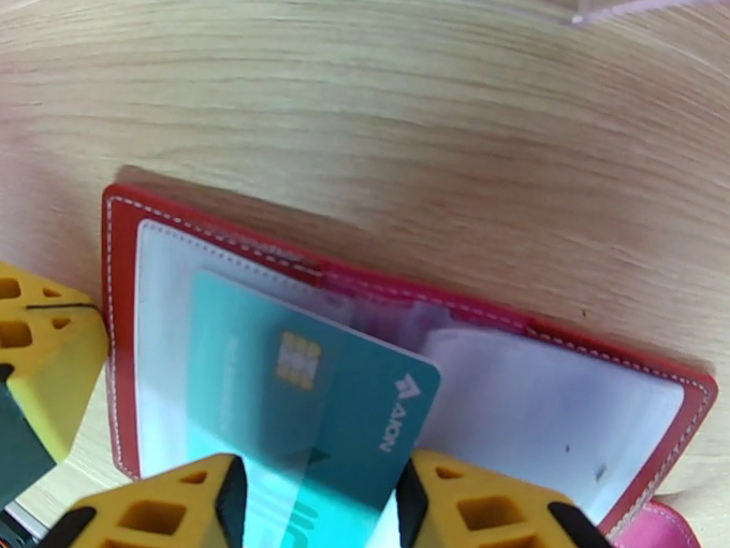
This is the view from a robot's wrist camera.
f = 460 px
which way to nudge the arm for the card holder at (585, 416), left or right right
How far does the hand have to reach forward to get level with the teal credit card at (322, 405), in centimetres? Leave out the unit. 0.6
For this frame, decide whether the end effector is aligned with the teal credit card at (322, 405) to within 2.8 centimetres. Yes.
